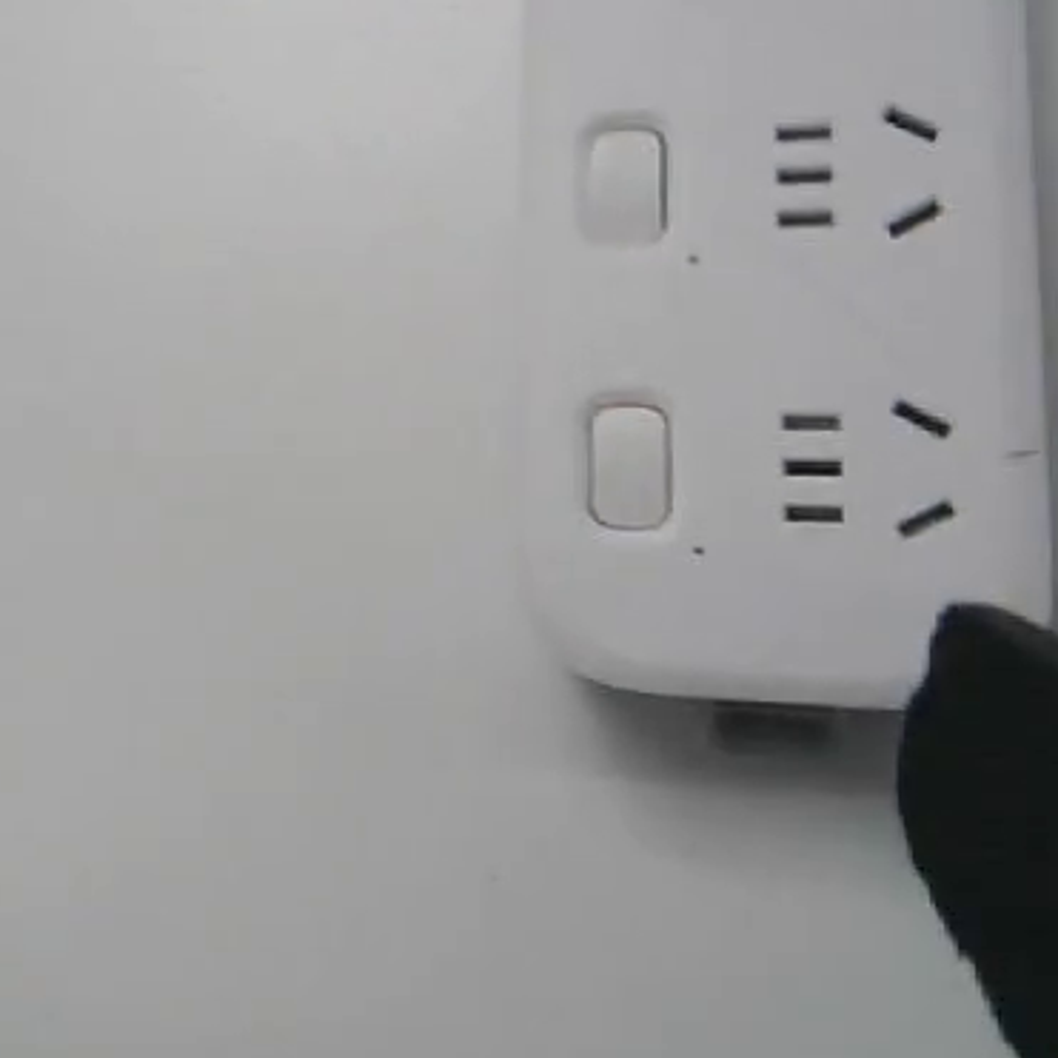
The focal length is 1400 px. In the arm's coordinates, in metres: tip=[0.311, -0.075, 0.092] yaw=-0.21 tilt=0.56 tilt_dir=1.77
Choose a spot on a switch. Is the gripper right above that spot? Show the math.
Switch: at (631, 437)
Going straight down, the gripper lands at: (518, 683)
Gap right in the picture ≈ 0.021 m
Gap up in the picture ≈ 0.037 m
Picture right, in the arm's axes = (cos(yaw), sin(yaw)) = (cos(-0.21), sin(-0.21)) = (0.978, -0.208)
Picture up, in the arm's axes = (-sin(yaw), cos(yaw)) = (0.208, 0.978)
Move = gap right × picture right + gap up × picture up = 0.021 × (0.978, -0.208) + 0.037 × (0.208, 0.978) = (0.028, 0.032) m
Target = tip + move = (0.311, -0.075) + (0.028, 0.032) = (0.339, -0.043) m
Distance to move = √(0.028² + 0.032²) = 0.043 m
Lined up (within 0.02 m)? 0.043 ≥ 0.02, so no
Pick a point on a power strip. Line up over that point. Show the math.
Power strip: at (788, 372)
Going straight down, the gripper lands at: (518, 683)
Gap right in the picture ≈ 0.043 m
Gap up in the picture ≈ 0.046 m
Picture right, in the arm's axes = (cos(yaw), sin(yaw)) = (cos(-0.21), sin(-0.21)) = (0.978, -0.208)
Picture up, in the arm's axes = (-sin(yaw), cos(yaw)) = (0.208, 0.978)
Move = gap right × picture right + gap up × picture up = 0.043 × (0.978, -0.208) + 0.046 × (0.208, 0.978) = (0.052, 0.036) m
Target = tip + move = (0.311, -0.075) + (0.052, 0.036) = (0.363, -0.039) m
Distance to move = √(0.052² + 0.036²) = 0.063 m
Lined up before the move (within 0.02 m)? 0.063 ≥ 0.02, so no
